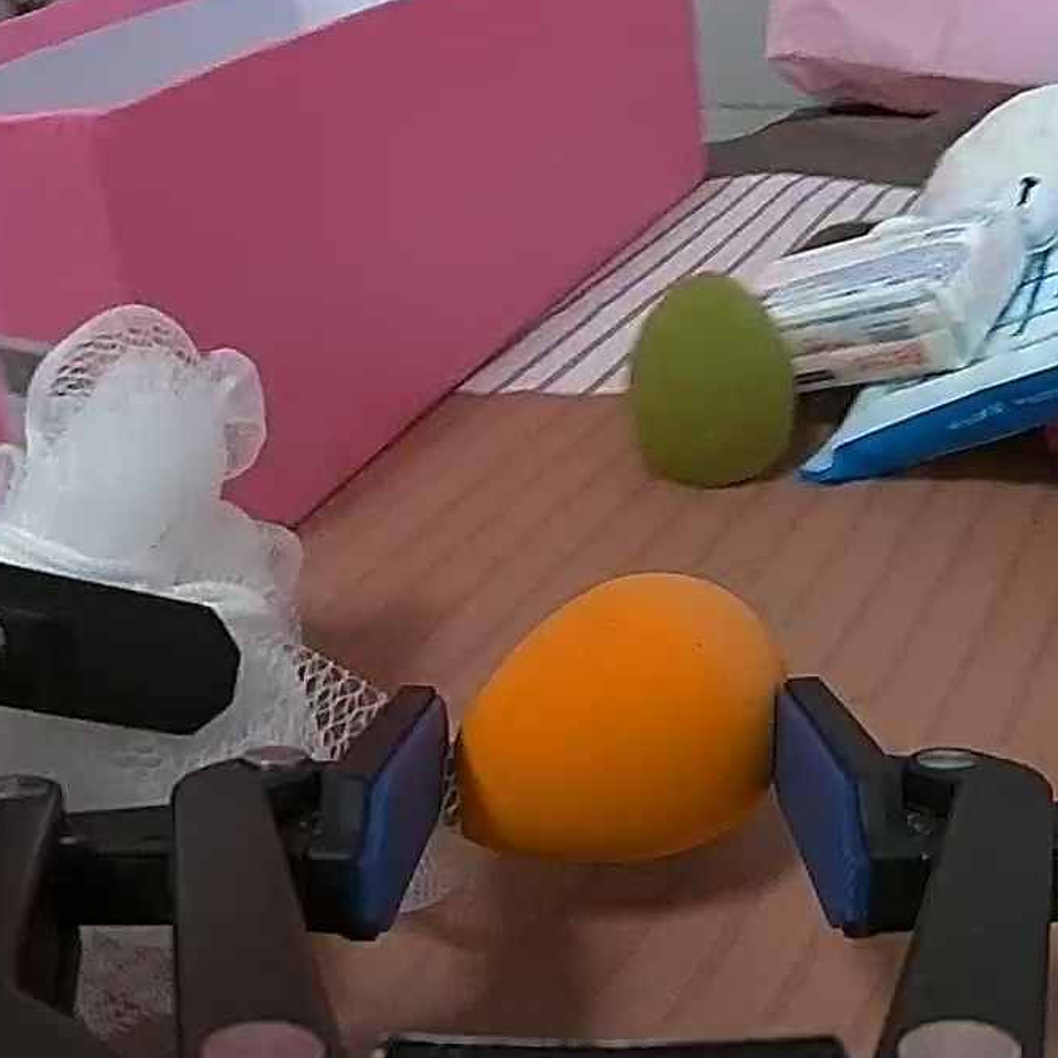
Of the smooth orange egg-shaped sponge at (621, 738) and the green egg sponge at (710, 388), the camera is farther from the green egg sponge.
